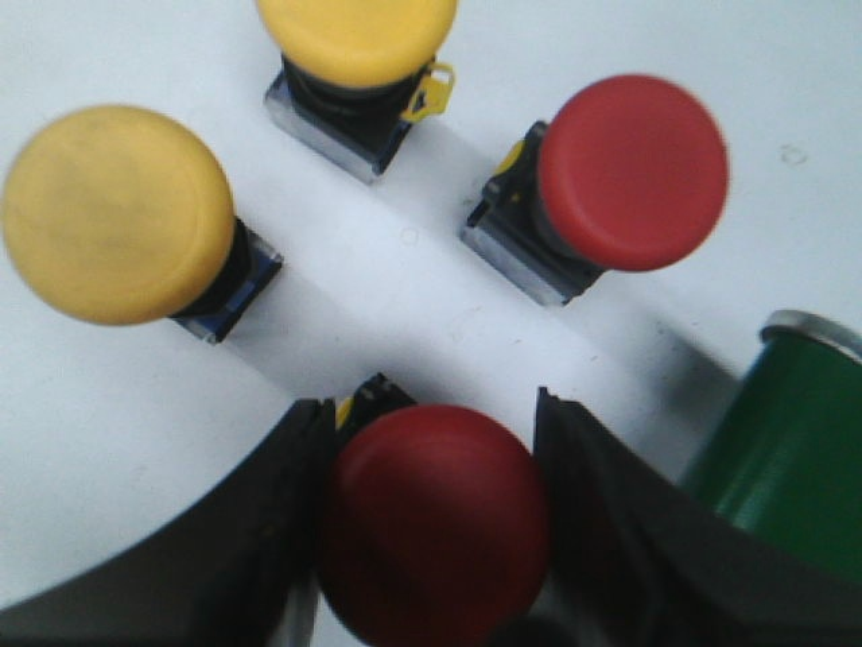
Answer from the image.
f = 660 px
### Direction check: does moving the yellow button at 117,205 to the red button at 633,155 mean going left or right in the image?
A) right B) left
A) right

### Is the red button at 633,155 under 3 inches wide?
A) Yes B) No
A) Yes

